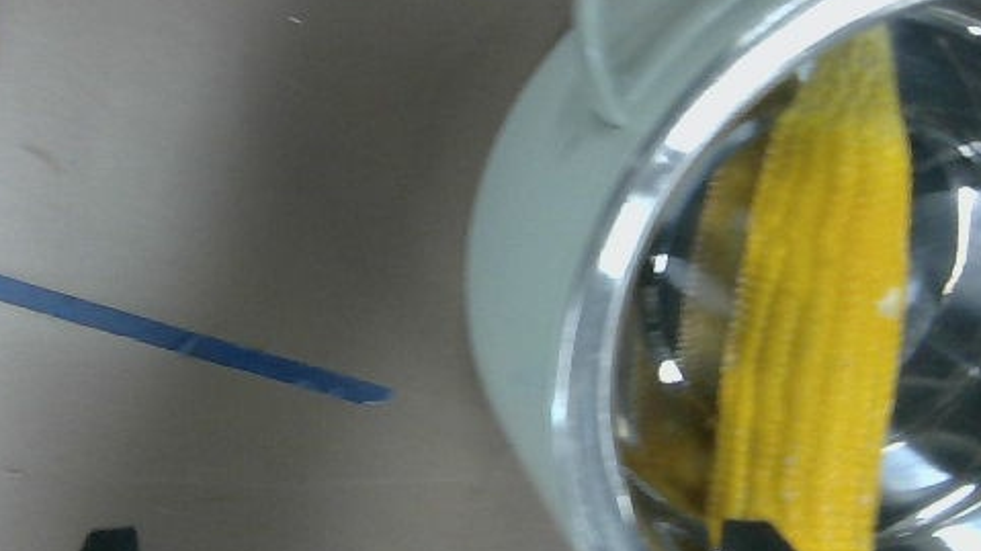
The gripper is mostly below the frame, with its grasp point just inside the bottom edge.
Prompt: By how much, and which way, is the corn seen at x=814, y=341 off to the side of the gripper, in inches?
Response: 5.3 right

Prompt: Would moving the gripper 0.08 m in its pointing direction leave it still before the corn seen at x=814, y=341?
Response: Yep

